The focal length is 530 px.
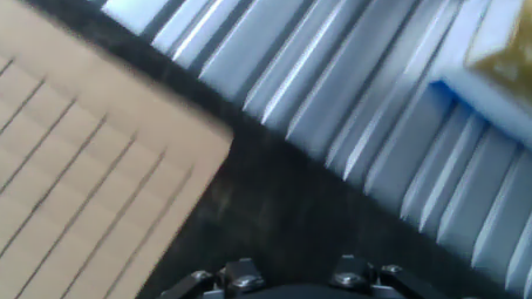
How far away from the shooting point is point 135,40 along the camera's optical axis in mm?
378

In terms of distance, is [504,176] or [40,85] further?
[504,176]

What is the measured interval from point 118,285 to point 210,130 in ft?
0.392

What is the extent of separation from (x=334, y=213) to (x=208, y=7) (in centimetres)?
18.0

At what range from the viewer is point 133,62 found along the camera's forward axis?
377mm

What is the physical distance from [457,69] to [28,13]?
12.20 inches

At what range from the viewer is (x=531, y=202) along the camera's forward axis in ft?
1.417

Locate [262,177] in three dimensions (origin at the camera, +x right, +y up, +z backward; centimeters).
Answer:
(-0.3, -2.0, -38.9)

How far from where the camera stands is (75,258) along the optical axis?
0.364 meters

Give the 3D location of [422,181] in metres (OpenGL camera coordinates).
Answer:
(0.124, -0.025, -0.414)

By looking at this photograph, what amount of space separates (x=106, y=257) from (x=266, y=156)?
0.127 meters

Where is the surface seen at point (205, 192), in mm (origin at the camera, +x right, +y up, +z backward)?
(-42, -30, -381)

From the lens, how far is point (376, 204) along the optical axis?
0.405 m

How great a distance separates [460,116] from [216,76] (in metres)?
0.200

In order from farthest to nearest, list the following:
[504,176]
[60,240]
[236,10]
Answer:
[504,176], [236,10], [60,240]

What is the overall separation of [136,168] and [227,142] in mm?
65

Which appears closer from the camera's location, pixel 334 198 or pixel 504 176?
pixel 334 198

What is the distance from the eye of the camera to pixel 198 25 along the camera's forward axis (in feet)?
1.271

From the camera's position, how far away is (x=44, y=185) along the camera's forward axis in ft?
1.188

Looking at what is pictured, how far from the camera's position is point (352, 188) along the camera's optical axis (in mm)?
402

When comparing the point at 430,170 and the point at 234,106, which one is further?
the point at 430,170

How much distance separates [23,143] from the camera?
36.1 cm

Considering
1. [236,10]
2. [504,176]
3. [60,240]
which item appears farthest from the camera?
[504,176]
